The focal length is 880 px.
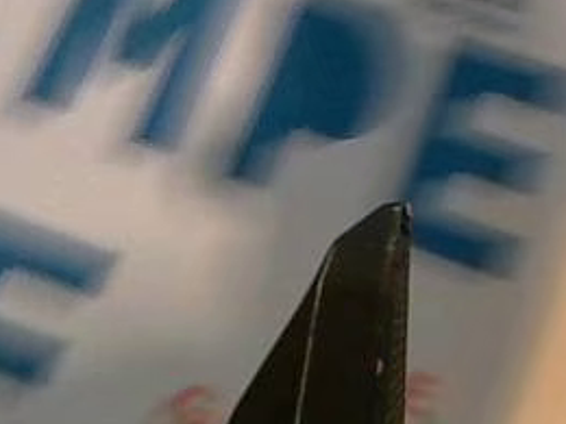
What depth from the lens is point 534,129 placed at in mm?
149

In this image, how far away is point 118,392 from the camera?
0.508ft

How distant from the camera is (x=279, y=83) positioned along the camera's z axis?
0.526ft

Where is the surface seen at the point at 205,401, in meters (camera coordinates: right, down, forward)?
(-0.012, 0.030, 0.153)

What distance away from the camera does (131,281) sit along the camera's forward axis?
0.158 metres

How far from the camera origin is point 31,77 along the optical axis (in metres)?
0.167

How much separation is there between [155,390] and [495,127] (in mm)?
71

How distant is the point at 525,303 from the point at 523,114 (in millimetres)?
32

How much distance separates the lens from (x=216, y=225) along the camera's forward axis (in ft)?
0.517

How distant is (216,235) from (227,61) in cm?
3.1

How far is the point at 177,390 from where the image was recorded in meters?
0.154

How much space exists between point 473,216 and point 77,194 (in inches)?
2.67

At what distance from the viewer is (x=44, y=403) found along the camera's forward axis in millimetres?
156

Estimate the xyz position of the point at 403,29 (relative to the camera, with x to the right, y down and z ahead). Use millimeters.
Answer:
(21, -33, 157)

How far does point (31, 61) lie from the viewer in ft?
0.549

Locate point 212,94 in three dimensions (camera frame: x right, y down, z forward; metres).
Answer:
(-0.012, -0.021, 0.162)
